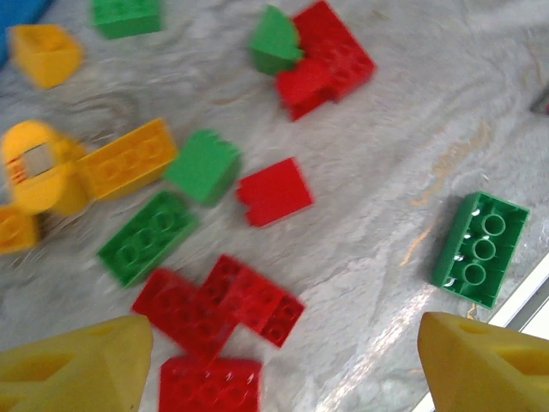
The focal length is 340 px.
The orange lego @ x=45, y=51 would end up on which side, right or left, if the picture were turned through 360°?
Left

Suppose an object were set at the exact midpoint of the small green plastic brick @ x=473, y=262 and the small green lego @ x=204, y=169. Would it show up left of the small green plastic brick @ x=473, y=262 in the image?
Yes

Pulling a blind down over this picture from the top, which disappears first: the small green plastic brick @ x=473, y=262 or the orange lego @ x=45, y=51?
The orange lego

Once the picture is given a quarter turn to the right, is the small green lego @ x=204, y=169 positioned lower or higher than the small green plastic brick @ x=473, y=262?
Higher

